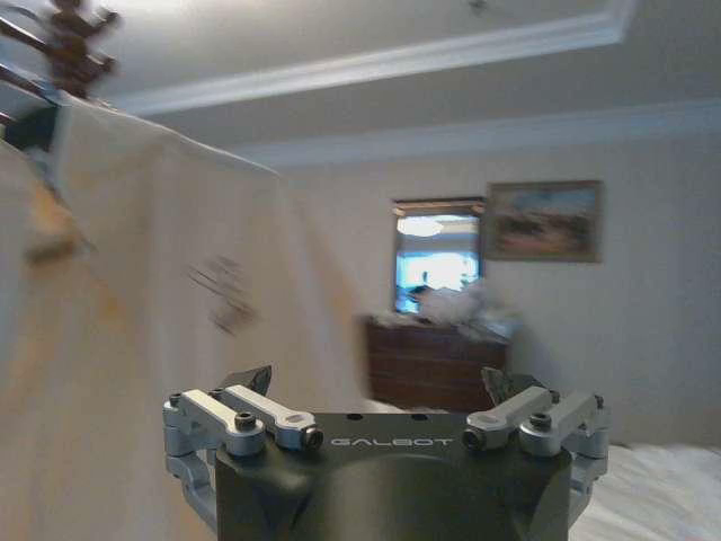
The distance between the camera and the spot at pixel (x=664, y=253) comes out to 3.05m.
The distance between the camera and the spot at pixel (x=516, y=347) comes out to 3.35m.
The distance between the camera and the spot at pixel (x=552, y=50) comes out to 2.48m.
